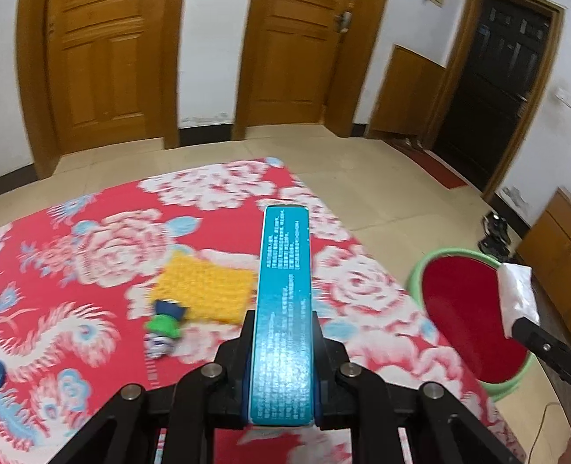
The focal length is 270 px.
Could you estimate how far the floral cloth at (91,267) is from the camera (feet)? Somewhere near 0.7ft.
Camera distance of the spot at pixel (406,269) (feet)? 3.5ft, roughly.
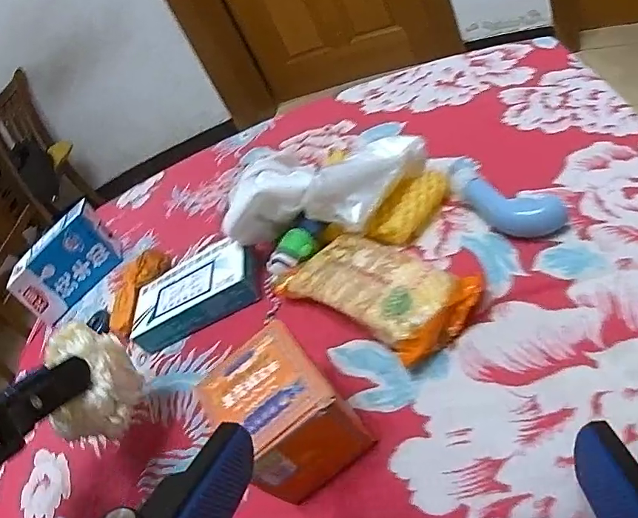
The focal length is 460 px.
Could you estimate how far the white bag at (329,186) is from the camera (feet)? Somewhere near 0.8ft.
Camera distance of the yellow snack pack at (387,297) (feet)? 0.6ft, roughly.
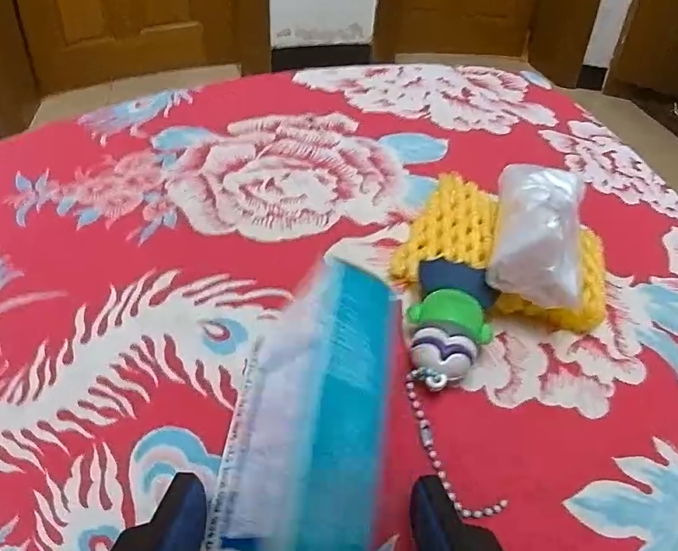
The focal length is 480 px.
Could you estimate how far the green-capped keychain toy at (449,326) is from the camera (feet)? Somewhere near 0.5ft.
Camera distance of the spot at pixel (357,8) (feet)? 4.8ft, roughly.
